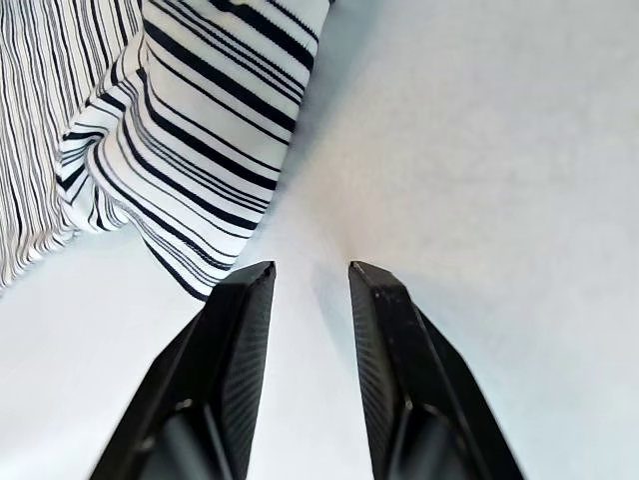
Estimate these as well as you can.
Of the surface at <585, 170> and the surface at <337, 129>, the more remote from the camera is the surface at <337, 129>.
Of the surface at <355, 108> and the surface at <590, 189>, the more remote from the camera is the surface at <355, 108>.
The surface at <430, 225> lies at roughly 9.7 centimeters from the camera.
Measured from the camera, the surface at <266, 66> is 9.5 centimeters away.
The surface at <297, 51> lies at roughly 9.4 centimeters from the camera.
